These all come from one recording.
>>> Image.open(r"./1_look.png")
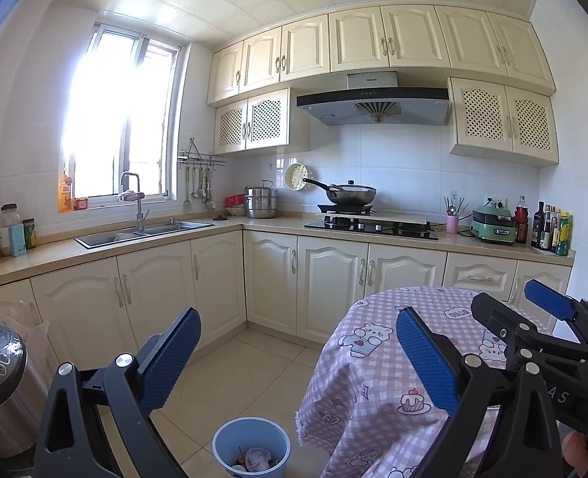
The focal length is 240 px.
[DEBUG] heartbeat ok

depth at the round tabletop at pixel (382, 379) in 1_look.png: 0.33 m.
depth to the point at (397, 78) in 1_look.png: 1.12 m.
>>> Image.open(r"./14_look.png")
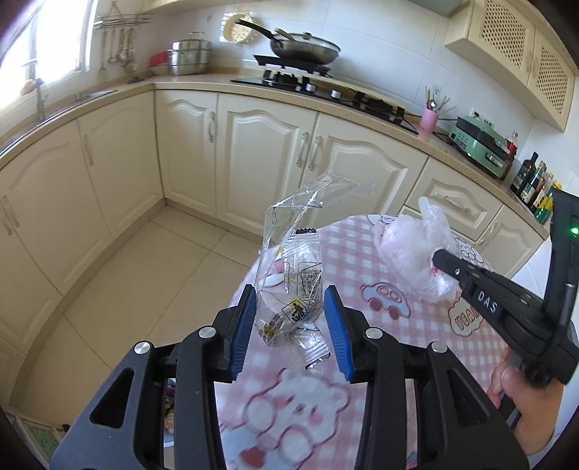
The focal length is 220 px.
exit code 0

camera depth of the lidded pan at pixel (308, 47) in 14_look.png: 0.68 m.
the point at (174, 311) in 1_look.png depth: 1.13 m.
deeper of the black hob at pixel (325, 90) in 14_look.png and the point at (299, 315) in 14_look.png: The black hob at pixel (325, 90) in 14_look.png.
